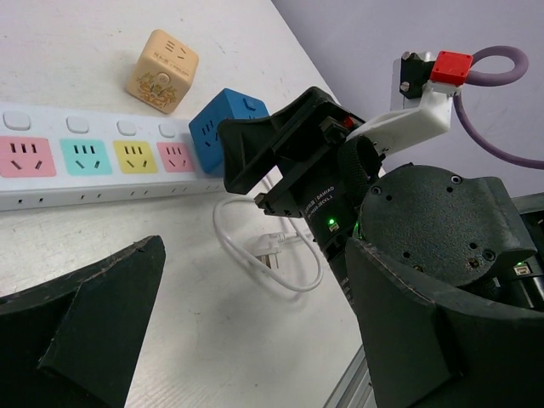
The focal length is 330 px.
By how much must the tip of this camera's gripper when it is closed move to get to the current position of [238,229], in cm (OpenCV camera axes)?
(-2.6, 0.8, 23.1)

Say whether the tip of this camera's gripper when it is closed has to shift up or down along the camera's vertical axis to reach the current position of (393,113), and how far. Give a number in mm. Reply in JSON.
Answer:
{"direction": "up", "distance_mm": 76}

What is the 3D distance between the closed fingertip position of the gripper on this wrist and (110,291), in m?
0.064

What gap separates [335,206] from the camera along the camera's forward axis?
0.222 m

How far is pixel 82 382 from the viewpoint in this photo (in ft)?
0.285

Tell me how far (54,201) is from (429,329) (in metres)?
0.275

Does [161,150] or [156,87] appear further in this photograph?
[156,87]

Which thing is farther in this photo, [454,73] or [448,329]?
[454,73]

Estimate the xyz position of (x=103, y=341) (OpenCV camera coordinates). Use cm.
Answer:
(-4.8, 3.9, 9.7)

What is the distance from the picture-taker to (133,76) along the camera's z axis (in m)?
0.347

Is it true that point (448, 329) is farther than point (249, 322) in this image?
No

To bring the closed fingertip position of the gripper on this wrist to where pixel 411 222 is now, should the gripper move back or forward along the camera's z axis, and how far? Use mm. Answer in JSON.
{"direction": "forward", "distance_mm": 19}

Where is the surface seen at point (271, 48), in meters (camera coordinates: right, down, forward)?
(0.011, -0.302, 0.633)

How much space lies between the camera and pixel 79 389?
86mm

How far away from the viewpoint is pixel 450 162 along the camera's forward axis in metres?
0.678

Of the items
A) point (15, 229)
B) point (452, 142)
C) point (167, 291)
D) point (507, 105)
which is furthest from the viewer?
point (452, 142)

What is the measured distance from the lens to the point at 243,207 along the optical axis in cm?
40.1

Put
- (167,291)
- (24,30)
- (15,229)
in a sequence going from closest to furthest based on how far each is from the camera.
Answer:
(15,229)
(167,291)
(24,30)

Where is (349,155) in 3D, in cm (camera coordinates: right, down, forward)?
(5.5, -3.4, 21.9)

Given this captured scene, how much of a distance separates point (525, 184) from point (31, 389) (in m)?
0.773

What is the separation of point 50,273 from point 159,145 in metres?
0.144

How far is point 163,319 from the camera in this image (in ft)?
0.926

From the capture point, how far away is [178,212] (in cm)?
33.9

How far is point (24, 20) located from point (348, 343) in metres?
0.495

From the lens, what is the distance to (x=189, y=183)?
1.077 ft

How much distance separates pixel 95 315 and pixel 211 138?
24.2 cm

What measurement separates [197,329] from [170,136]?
187 mm
